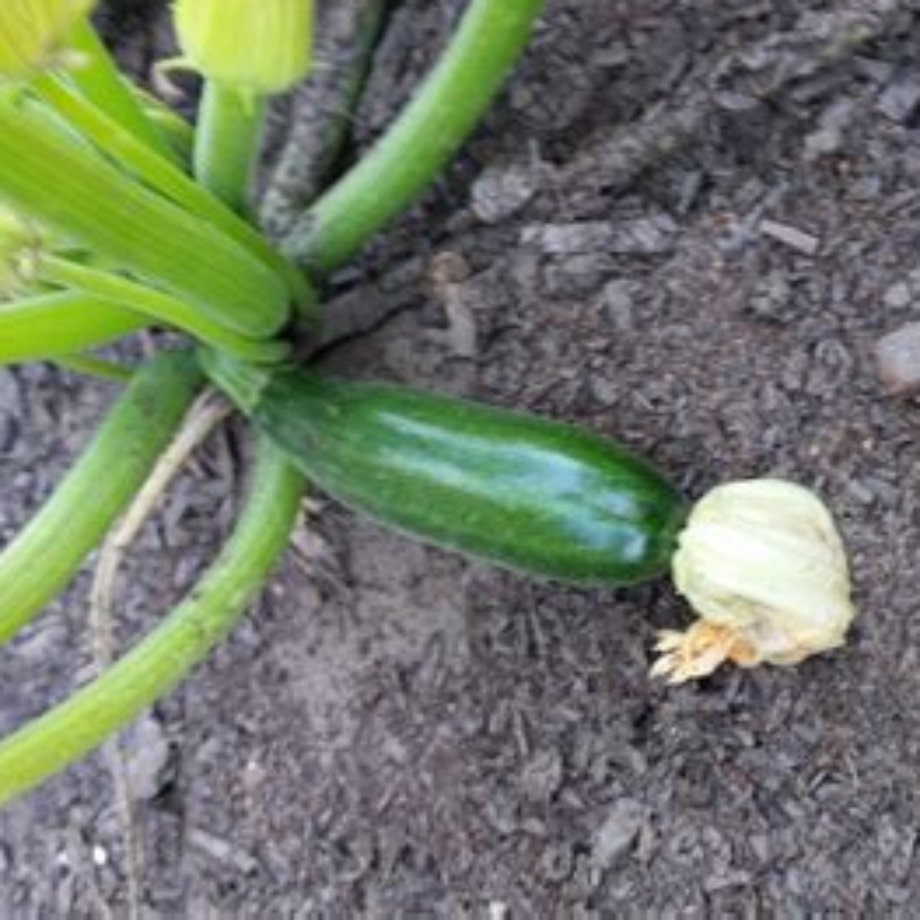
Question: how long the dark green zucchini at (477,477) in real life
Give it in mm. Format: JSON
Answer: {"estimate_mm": 147}

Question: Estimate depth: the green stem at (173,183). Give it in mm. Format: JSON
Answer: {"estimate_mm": 986}

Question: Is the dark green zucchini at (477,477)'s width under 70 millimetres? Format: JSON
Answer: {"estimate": true}

